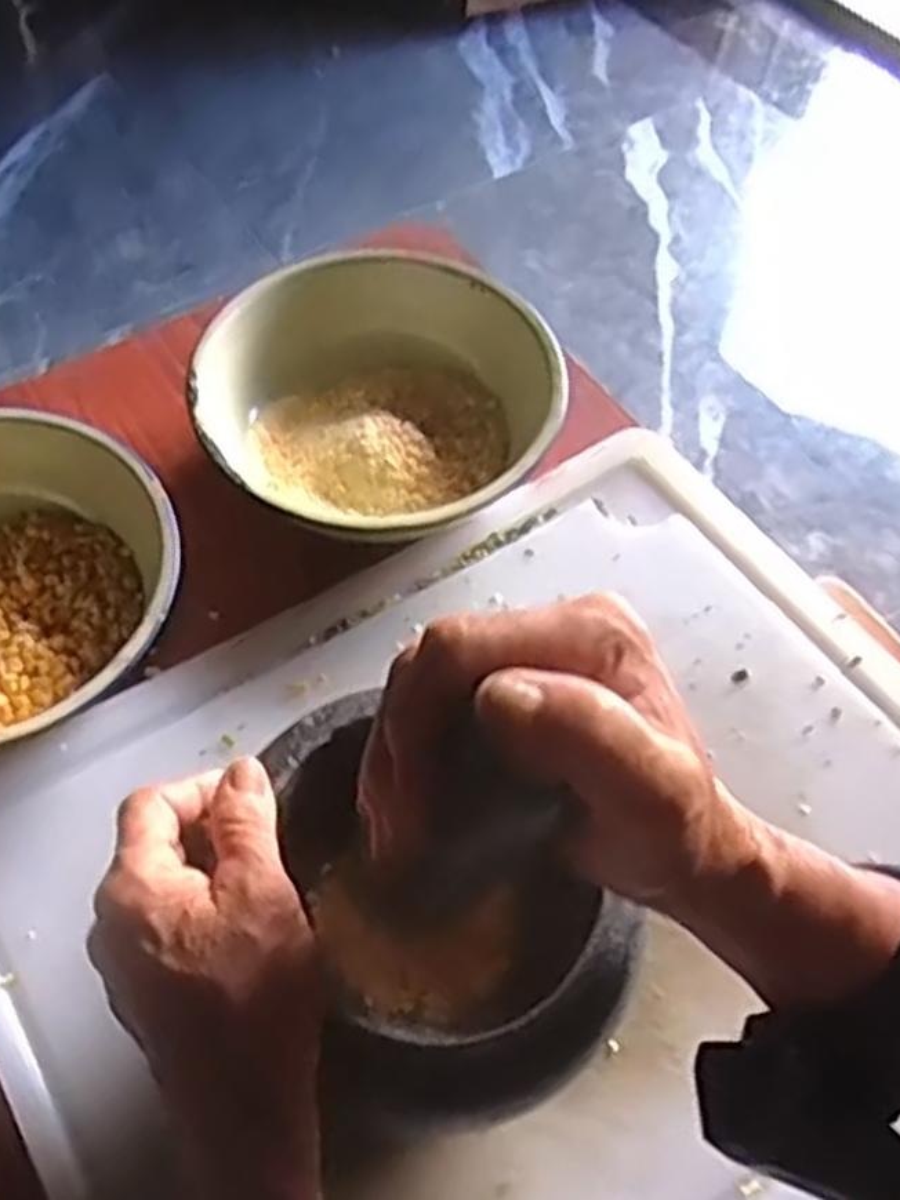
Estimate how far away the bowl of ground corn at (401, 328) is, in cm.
58.6
